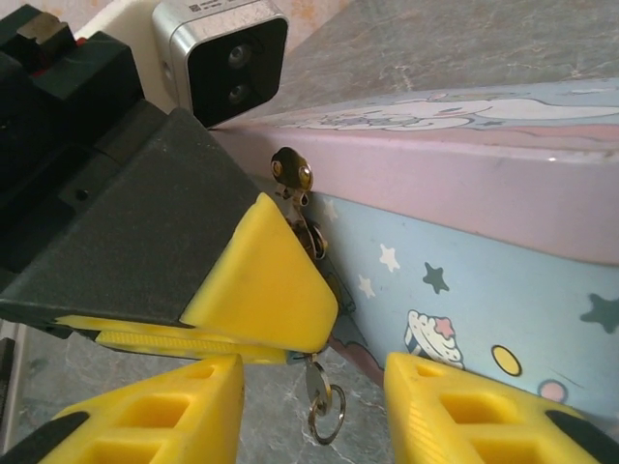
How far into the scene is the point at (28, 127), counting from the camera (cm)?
~8.2 cm
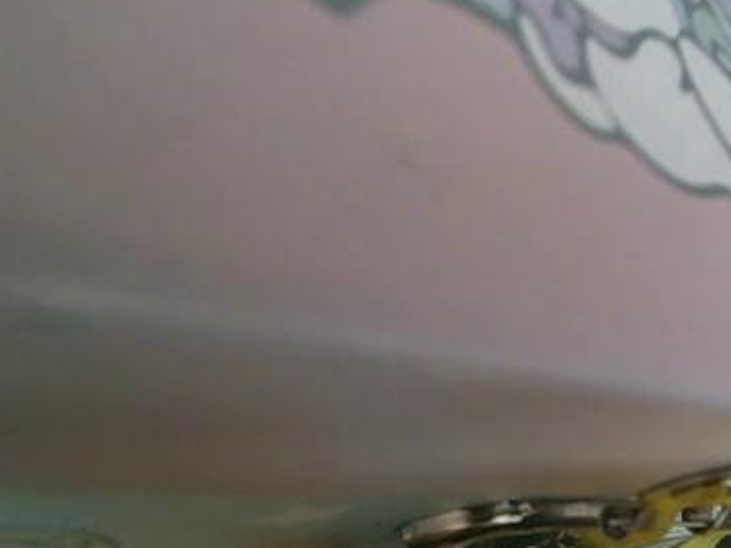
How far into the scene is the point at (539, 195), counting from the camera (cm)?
~4.7 cm
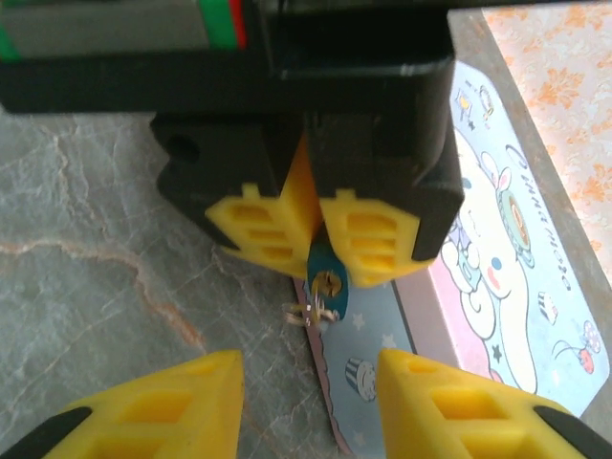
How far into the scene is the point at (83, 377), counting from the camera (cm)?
~12.0 cm
